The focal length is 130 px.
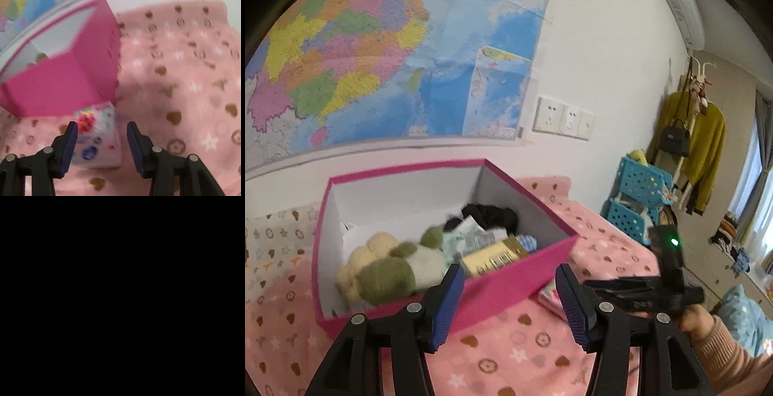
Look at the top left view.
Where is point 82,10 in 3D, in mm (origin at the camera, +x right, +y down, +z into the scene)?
(-86, -218, 260)

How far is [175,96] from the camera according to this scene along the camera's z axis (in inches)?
6.18

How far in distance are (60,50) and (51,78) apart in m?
0.30

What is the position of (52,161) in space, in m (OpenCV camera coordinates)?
(-0.040, 0.040, 0.066)

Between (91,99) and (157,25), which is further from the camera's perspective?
(157,25)

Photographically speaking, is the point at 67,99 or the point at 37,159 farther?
the point at 67,99

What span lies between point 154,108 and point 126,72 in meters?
0.09

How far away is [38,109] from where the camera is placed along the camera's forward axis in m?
0.20

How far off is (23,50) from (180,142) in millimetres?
453

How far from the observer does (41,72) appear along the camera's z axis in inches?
4.67

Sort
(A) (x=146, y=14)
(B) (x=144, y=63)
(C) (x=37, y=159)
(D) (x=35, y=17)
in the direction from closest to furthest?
(C) (x=37, y=159) → (B) (x=144, y=63) → (A) (x=146, y=14) → (D) (x=35, y=17)

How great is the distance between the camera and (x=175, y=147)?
119 mm

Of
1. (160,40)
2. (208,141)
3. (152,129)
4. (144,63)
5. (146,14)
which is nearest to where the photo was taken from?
(208,141)

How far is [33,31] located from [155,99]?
0.46m

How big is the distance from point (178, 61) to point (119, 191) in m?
0.20

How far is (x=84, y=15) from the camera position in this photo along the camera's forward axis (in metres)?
0.27

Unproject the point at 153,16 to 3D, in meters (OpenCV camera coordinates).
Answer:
(0.088, -0.198, 0.269)

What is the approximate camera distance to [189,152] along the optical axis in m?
0.11

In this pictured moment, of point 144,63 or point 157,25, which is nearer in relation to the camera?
point 144,63

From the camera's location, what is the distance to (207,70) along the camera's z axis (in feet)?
0.52

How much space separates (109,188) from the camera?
4.41 inches

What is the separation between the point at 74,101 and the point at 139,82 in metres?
0.10

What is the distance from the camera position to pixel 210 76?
0.15m
